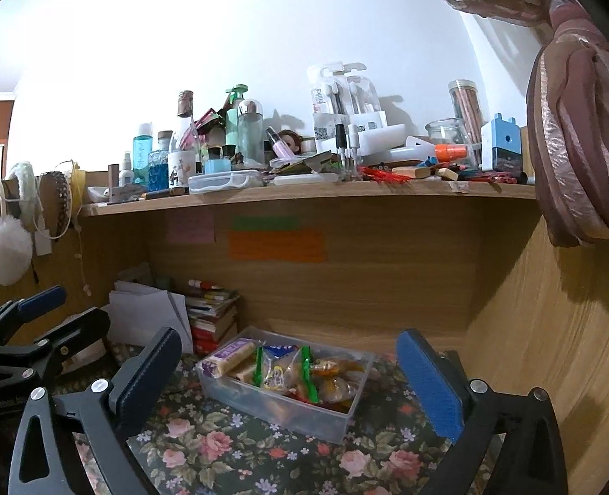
Can you tell if the spot at <170, 262> is more than 400 mm away from the camera? (yes/no) Yes
Camera-to-spot at <293, 236> range? That's 506 mm.
Of the spot at <307, 375> and the spot at <262, 324>, is the latter farther from the camera? (yes/no) Yes
How do the spot at <272, 479> and the spot at <286, 135> compare, which is closer to the camera? Looks like the spot at <272, 479>.
The spot at <307, 375> to the spot at <272, 479>, how far? That's roughly 155 mm.
is the spot at <225, 359> further away than 210 mm from cam
(yes/no) Yes
